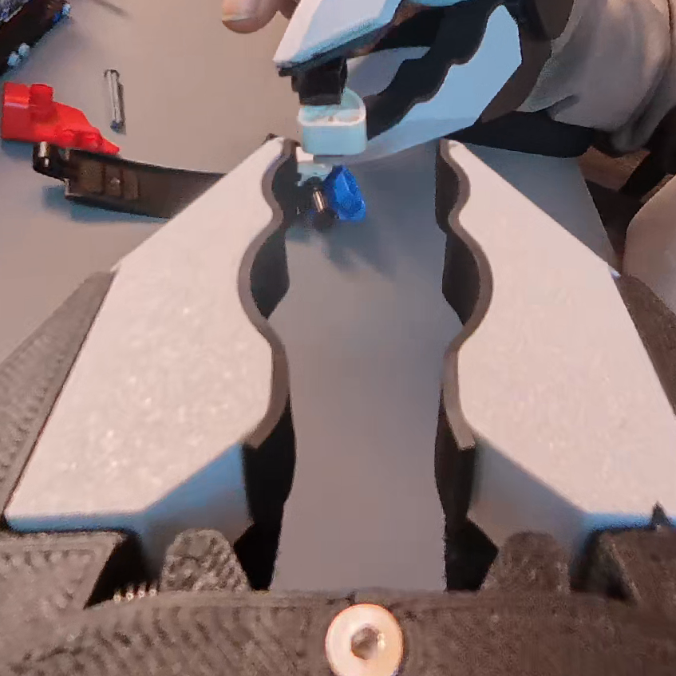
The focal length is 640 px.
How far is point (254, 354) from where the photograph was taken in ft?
0.274

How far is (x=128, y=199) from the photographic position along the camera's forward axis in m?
0.219

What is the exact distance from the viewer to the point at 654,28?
342 mm

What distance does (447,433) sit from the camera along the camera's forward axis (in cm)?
7.7
